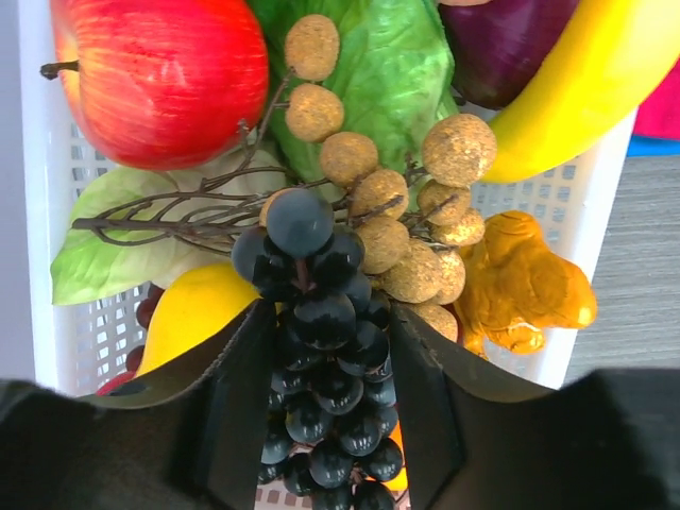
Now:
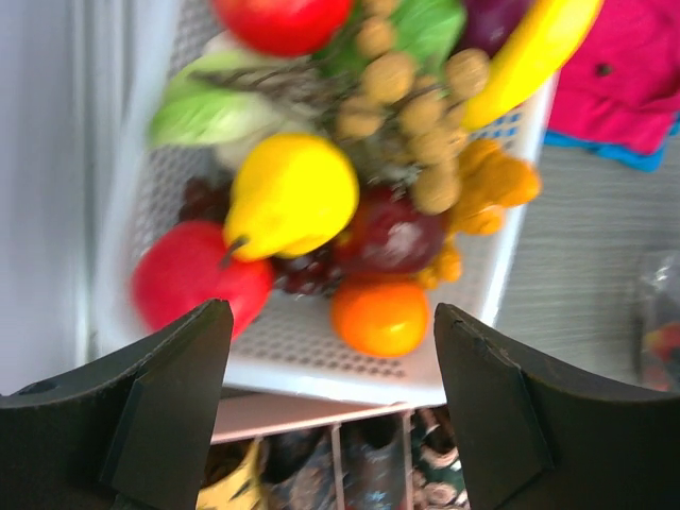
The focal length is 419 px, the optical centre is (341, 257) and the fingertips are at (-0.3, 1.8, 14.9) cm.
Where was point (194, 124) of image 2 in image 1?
[93, 274]
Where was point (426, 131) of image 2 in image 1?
[395, 261]
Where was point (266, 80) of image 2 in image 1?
[168, 212]
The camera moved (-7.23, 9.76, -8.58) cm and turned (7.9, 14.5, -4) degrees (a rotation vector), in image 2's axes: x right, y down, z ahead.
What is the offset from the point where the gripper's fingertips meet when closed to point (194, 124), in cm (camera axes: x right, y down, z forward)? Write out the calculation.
Same point in image 1: (93, 274)
Lens distortion: small
With the camera's turn undone = (93, 274) rotated by (-7.9, -14.5, 4) degrees = (-88, 317)
Shift in x = -88 - 194 = -282 px
Pixels from centre = -88 - 341 = -429 px
Depth = (focal length * move right - pixels from centre * move ahead) / shift = (419 * (-7.23) - (-429) * (-8.58)) / (-282) = (-3029.37 - 3680.82) / (-282) = -6710.19 / (-282) = 23.8 cm
Right of the camera = (x - centre x) * depth / focal length = (194 - 341) * 23.8 / 419 = -8.3 cm
Down from the camera = (y - centre y) * depth / focal length = (124 - 257) * 23.8 / 419 = -7.6 cm
Offset = (right, down, depth) - fingertips = (-8.3, -7.6, 23.8) - (-0.3, 1.8, 14.9) = (-8.0, -9.4, 8.9) cm
Between the fingers? no
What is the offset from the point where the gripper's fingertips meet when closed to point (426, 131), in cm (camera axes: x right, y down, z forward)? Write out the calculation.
Same point in image 1: (395, 261)
Lens distortion: small
With the camera's turn undone = (395, 261) rotated by (-7.9, -14.5, 4) degrees = (286, 320)
Shift in y = 320 - 131 = 189 px
Pixels from centre = 320 - 257 = 63 px
Depth = (focal length * move down - pixels from centre * move ahead) / shift = (419 * 9.76 - 63 * (-8.58)) / 189 = (4089.44 - (-540.54)) / 189 = 4629.98 / 189 = 24.5 cm
Right of the camera = (x - centre x) * depth / focal length = (426 - 341) * 24.5 / 419 = 5.0 cm
Down from the camera = (y - centre y) * depth / focal length = (131 - 257) * 24.5 / 419 = -7.4 cm
Offset = (right, down, depth) - fingertips = (5.0, -7.4, 24.5) - (-0.3, 1.8, 14.9) = (5.3, -9.2, 9.6) cm
Between the fingers? no
